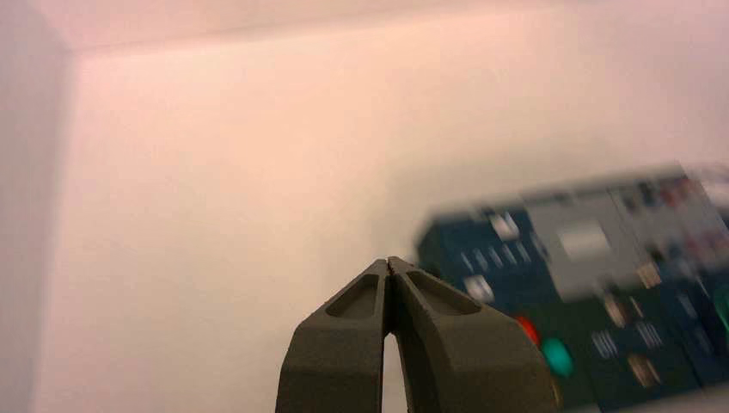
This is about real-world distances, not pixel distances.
How far is it from the spot at x=103, y=289 over to the spot at x=36, y=325? Roughly is fine. Reply in plain English. The direct distance between the spot at x=103, y=289 and the spot at x=36, y=325 works out to 0.07 meters.
I'm wondering how far the spot at x=394, y=250 is from the spot at x=271, y=305. Roughly is fine. Reply in plain English. A straight line from the spot at x=271, y=305 to the spot at x=394, y=250 would be 0.16 meters long.
Depth of the spot at x=655, y=267 from the viewer? Roughly is fine. Reply in plain English. The distance from the camera to the spot at x=655, y=267 is 0.38 meters.
Tell me how far into the scene the spot at x=620, y=329 sits, measured from the camera. Roughly is fine. Reply in plain English. The depth of the spot at x=620, y=329 is 0.35 meters.
am i right that the spot at x=395, y=21 is further from camera than the spot at x=103, y=289
(yes/no) yes
